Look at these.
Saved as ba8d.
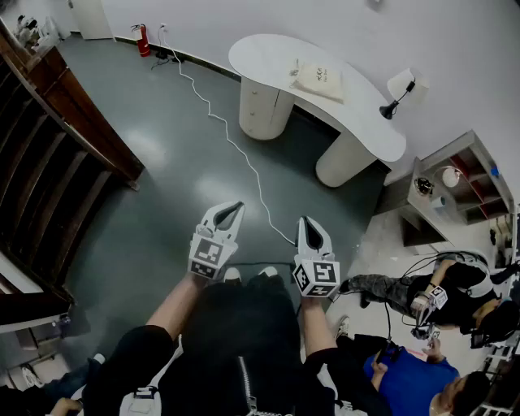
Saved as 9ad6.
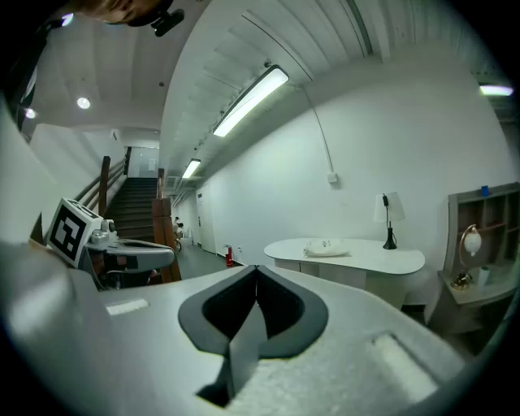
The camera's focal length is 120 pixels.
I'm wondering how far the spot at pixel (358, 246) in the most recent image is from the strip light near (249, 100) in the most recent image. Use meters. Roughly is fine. around 1.6 m
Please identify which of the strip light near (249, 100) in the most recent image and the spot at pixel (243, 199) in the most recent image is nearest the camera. the strip light near (249, 100) in the most recent image
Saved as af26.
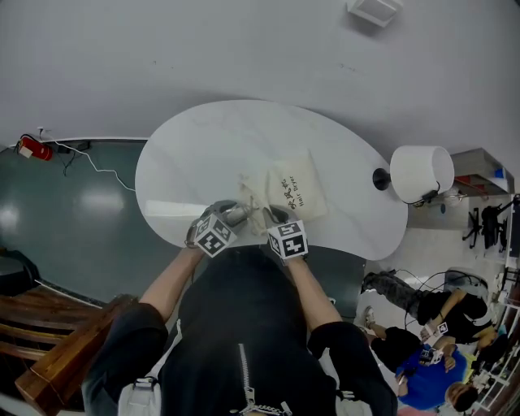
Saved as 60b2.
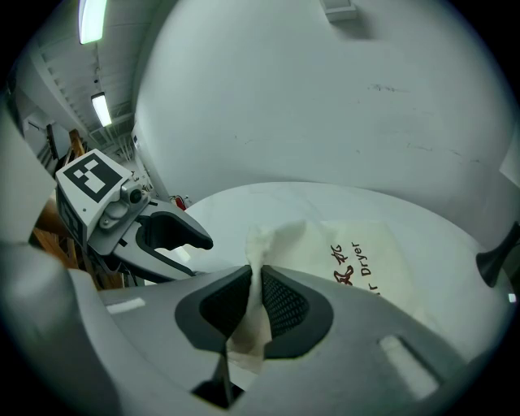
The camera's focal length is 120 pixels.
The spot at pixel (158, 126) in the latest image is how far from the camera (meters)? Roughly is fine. around 1.0 m
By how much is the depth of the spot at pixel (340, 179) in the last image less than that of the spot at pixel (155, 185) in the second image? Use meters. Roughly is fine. 3.0 m
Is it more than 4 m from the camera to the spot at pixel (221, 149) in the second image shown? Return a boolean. false
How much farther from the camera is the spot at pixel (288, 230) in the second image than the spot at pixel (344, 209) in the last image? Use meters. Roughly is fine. 1.2 m
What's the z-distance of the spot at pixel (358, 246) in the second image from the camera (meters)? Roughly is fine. around 0.8 m
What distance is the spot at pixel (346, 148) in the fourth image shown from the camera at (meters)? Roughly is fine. around 0.3 m
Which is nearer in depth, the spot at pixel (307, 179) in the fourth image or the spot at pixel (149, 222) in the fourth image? the spot at pixel (149, 222) in the fourth image
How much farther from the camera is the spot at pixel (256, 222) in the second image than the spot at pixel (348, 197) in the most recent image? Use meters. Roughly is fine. 1.6 m
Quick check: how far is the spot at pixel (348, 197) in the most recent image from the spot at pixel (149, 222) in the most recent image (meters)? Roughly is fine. around 0.5 m
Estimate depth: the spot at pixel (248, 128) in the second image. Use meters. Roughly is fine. around 1.9 m
